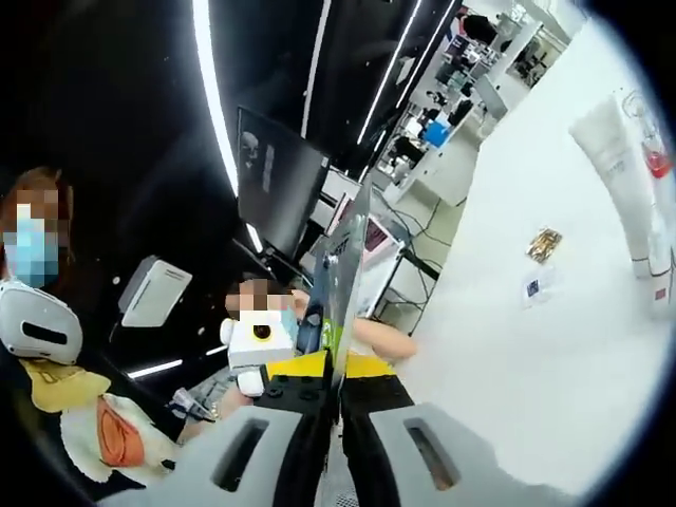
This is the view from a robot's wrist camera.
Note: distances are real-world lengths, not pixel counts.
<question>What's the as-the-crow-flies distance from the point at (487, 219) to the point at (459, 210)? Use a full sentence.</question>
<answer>The estimated distance from the point at (459, 210) to the point at (487, 219) is 2475 millimetres.</answer>
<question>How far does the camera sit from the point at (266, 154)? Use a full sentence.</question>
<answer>In camera coordinates, the point at (266, 154) has a depth of 633 millimetres.</answer>
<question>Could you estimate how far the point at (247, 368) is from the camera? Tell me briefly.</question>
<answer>The scene depth at the point at (247, 368) is 210 millimetres.</answer>
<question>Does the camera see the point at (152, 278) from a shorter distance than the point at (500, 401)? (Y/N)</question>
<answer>N.</answer>
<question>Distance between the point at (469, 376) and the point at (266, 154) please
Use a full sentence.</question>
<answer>The point at (266, 154) lies at a distance from the point at (469, 376) of about 756 millimetres.</answer>
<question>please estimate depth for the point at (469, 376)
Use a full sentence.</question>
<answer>From where the picture was taken, the point at (469, 376) is about 264 millimetres away.</answer>
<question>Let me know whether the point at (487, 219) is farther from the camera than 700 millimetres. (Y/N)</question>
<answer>N.</answer>
